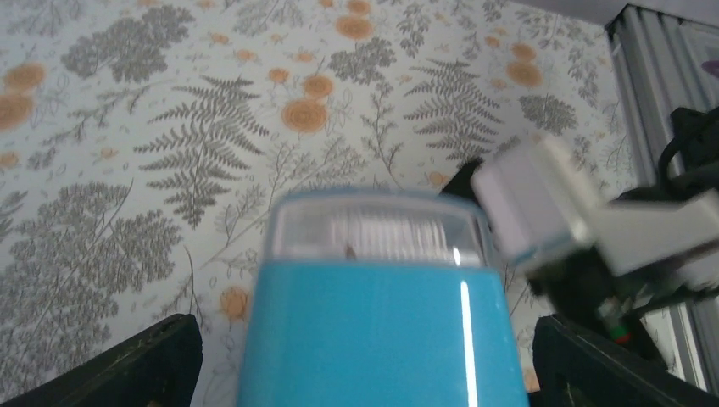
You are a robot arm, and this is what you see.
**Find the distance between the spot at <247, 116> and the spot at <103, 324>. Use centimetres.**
18.9 centimetres

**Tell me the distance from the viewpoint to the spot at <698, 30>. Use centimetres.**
50.2 centimetres

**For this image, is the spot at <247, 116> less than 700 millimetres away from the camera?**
yes

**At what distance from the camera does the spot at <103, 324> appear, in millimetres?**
222 millimetres

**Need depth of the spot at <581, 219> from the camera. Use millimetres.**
109 millimetres

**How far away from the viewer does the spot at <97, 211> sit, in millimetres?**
258 millimetres

